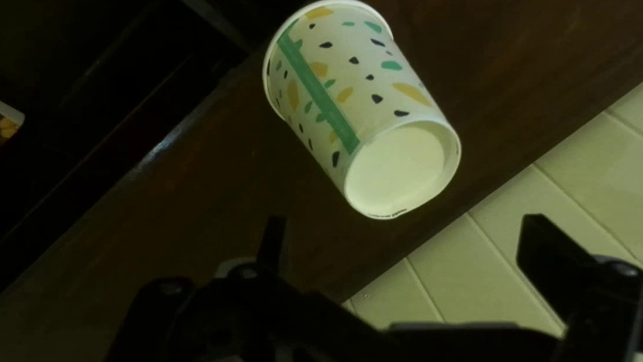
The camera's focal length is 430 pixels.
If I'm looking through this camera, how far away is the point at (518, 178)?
Approx. 0.437 m.

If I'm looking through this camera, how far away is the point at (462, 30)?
Approx. 0.292 m.

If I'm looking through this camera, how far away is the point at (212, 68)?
Approx. 0.321 m.

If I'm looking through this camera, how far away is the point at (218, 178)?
Approx. 0.307 m.

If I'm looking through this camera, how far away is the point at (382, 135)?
Approx. 0.185 m.

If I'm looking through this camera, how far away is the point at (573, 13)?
Approx. 0.314 m.

